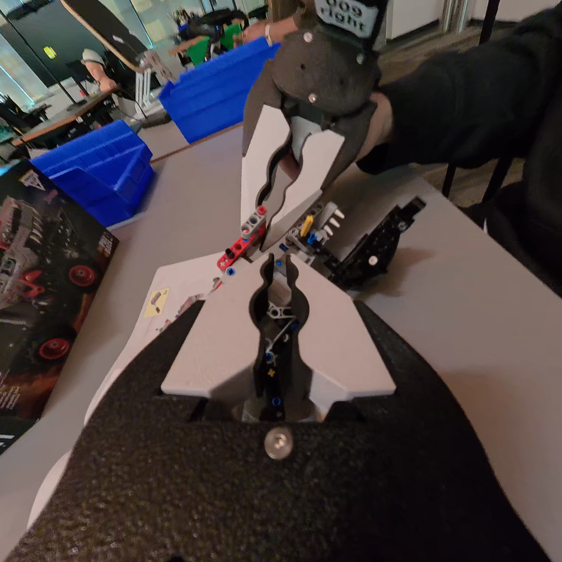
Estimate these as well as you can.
Please report the distance between the lens and the yellow axle @ (306, 225).
(A) 10.8 cm
(B) 16.0 cm
Answer:
B
What depth does the camera see the black chassis @ (374, 243) at?
(A) 23.1 cm
(B) 15.4 cm
(C) 34.4 cm
(D) 10.3 cm
Answer:
B
Say which is more distant from the camera: the spot at (90, 454) or the spot at (58, 327).
(A) the spot at (58, 327)
(B) the spot at (90, 454)
Answer:
A
Does the red block @ (240, 246) or the spot at (147, 58) sit farther from the camera?
(A) the red block @ (240, 246)
(B) the spot at (147, 58)
Answer:
B
At what distance from the camera does the spot at (487, 276) appear?
(A) 17.8 cm
(B) 8.3 cm
(C) 1.8 cm
(D) 3.8 cm
Answer:
A
